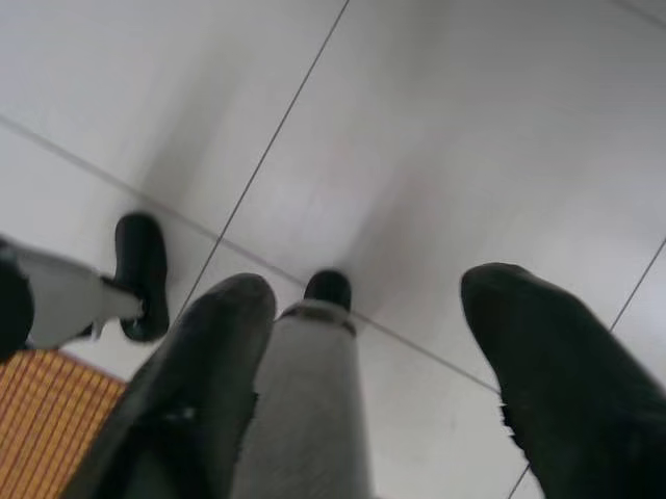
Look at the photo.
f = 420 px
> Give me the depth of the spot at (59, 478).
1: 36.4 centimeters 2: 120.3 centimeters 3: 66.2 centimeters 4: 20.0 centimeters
3
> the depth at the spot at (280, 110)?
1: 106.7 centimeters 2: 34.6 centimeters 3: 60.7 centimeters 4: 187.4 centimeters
3
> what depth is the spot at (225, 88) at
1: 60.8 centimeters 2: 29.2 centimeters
1
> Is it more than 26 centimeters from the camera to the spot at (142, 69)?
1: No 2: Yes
2
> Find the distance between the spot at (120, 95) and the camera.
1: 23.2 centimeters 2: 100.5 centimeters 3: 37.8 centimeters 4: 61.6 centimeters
4
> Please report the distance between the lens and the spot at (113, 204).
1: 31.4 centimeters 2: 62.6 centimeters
2
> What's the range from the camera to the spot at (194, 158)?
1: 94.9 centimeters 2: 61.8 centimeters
2
